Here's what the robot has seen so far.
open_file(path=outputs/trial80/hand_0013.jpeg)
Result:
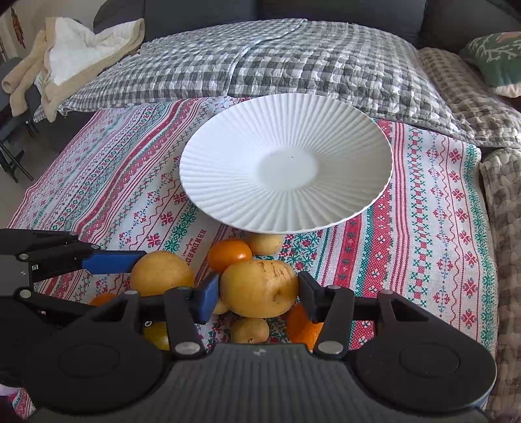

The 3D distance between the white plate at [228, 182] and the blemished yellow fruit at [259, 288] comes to 0.125 metres.
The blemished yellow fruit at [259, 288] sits 0.142 metres from the camera.
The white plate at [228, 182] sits 0.235 metres from the camera.
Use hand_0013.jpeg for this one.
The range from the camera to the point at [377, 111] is 0.272 metres.
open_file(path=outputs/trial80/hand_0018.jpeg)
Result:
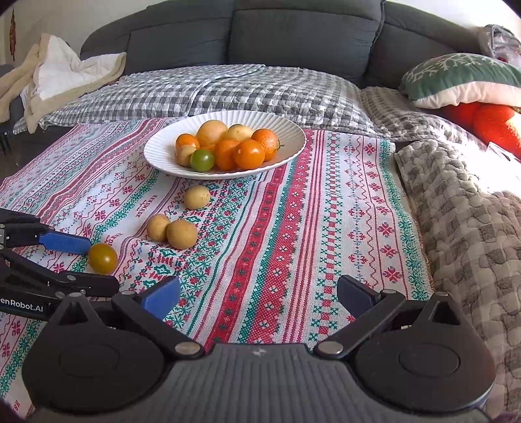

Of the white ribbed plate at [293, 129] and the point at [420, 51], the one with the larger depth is the point at [420, 51].
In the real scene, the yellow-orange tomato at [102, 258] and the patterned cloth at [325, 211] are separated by 0.215 metres, point to point.
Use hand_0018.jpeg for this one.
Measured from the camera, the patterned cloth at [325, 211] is 0.239 metres away.
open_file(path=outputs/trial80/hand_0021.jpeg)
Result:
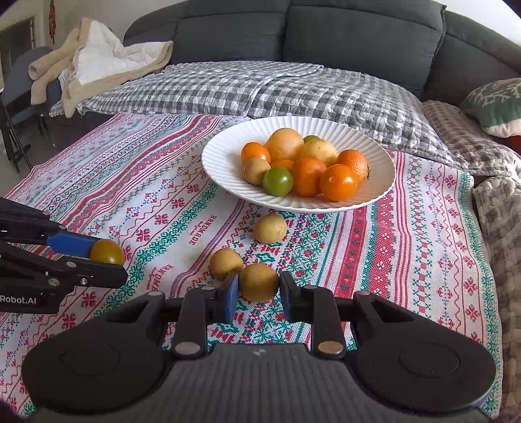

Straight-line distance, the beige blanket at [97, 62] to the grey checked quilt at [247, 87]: 1.029 metres.
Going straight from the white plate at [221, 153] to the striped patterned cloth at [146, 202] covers 0.101 metres.
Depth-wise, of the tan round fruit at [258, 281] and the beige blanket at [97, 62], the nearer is the tan round fruit.
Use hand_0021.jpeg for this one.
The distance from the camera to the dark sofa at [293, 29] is 0.710 metres.
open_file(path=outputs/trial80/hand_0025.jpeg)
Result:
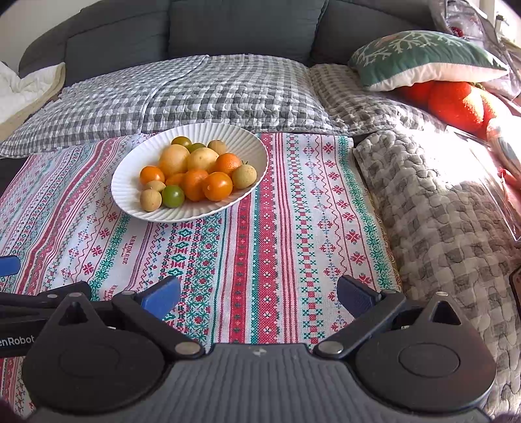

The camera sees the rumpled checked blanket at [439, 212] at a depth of 0.218 metres.
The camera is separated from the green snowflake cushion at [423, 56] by 0.309 metres.
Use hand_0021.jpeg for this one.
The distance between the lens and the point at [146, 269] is 0.183 metres.
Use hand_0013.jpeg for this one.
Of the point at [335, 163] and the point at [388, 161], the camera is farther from the point at [335, 163].
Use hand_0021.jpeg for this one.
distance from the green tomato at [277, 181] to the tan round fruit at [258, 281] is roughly 0.103 metres
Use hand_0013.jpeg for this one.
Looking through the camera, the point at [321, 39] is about 0.418 metres away.
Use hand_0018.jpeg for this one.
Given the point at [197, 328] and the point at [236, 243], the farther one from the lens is the point at [236, 243].
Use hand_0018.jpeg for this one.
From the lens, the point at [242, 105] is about 0.425 metres away.
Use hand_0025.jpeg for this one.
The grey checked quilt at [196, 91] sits 0.432 metres from the camera.
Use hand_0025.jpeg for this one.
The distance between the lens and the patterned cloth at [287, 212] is 0.281 metres.
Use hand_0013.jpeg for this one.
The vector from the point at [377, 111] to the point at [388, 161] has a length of 0.128 metres.
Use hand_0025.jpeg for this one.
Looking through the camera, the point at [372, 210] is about 0.290 metres away.
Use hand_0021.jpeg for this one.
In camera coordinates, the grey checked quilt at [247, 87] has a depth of 0.413 metres.
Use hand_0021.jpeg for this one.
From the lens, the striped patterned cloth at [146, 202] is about 0.247 metres away.
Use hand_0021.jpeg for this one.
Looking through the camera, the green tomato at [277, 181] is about 0.208 metres away.
